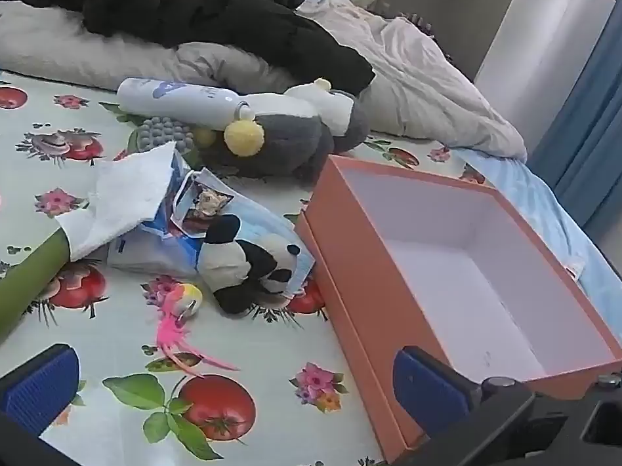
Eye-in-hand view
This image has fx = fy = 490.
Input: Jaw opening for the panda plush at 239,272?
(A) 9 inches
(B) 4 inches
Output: B
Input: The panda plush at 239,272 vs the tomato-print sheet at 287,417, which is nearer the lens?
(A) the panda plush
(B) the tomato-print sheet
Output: B
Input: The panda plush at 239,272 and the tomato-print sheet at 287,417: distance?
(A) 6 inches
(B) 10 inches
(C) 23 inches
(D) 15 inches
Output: A
